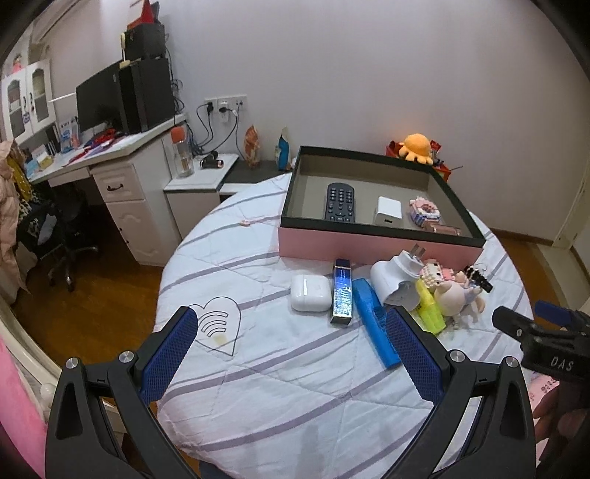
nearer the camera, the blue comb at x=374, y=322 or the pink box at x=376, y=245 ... blue comb
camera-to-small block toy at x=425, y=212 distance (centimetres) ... 31.0
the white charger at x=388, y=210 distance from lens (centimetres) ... 31.1
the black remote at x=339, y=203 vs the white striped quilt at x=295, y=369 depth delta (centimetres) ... 15.0
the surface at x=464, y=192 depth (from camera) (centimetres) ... 120.5
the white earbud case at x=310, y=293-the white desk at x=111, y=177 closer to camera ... white earbud case
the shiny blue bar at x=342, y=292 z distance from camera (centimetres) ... 22.6
